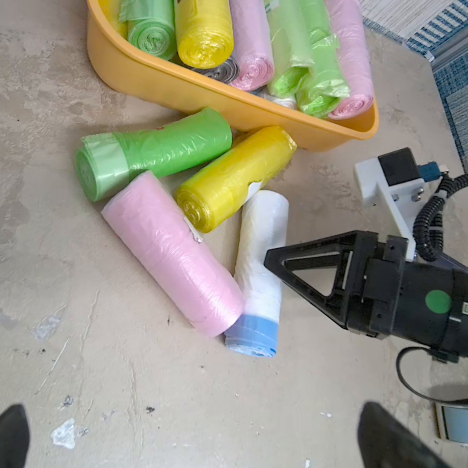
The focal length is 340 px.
Q: Someone named the side of the yellow roll at pixel (216, 191) that the pink roll at pixel (143, 214) is on and got it wrong. Which side did they name, left or right?
A: Right.
Q: If the pink roll at pixel (143, 214)'s image x-coordinate (increasing rightward) were mistakenly reported using the yellow roll at pixel (216, 191)'s, would the value be too large or too small?
A: Too large.
Q: Where would the green plastic roll at pixel (116, 155) land, bottom or top, once the image is given a quarter-turn counterclockwise?
A: Bottom.
